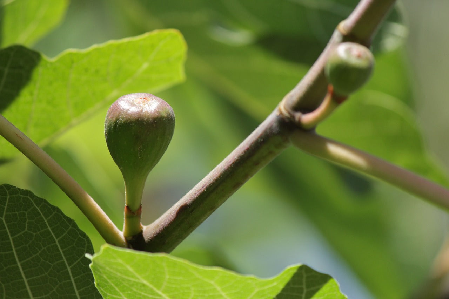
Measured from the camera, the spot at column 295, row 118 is 22 cm away.
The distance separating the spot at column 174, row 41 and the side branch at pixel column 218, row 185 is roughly 6 cm.
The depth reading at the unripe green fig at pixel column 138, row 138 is 21 cm.
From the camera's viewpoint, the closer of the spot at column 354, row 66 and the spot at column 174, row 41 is the spot at column 354, row 66.
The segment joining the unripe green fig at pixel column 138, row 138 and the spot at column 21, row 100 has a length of 6 cm.
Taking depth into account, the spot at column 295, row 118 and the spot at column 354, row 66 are 3 cm apart.
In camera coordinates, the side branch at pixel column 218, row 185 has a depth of 22 cm.
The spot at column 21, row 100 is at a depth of 25 cm.
